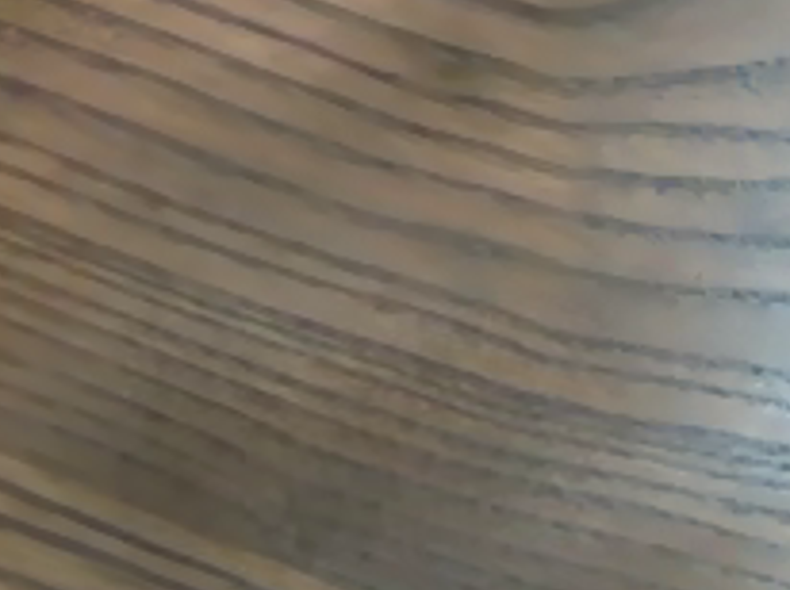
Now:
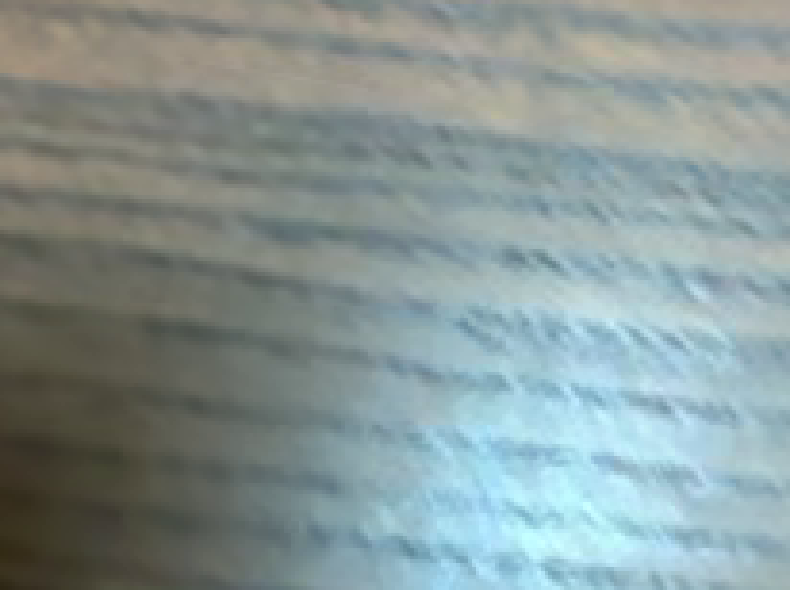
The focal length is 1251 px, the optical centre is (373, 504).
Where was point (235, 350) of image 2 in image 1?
[703, 567]
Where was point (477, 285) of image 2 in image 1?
out of view
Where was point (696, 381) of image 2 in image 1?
out of view
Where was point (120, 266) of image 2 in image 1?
[647, 516]
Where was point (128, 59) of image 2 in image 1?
[666, 404]
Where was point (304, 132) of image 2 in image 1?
[759, 452]
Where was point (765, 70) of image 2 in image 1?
out of view
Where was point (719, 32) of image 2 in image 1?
out of view
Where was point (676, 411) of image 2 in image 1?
out of view
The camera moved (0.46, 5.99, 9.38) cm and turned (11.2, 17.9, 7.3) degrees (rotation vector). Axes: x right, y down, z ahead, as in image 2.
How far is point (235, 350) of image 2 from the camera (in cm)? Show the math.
Match in image 1: (703, 567)
Lens distortion: small
Corrected for the turn = (703, 567) rotated by (-11.2, -17.9, -7.3) degrees = (329, 795)
Parallax in y = 795 - 350 = 445 px
Pixels from centre = 795 - 504 = 291 px
Depth = (focal length · move down - pixels from centre · move ahead) / parallax = (1251 · 5.99 - 291 · 9.38) / 445 = (7493.49 - 2729.58) / 445 = 4763.91 / 445 = 10.7 cm
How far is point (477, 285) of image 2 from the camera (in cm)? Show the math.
Match in image 1: out of view, so can't triangulate
Depth ≈ 11.0 cm
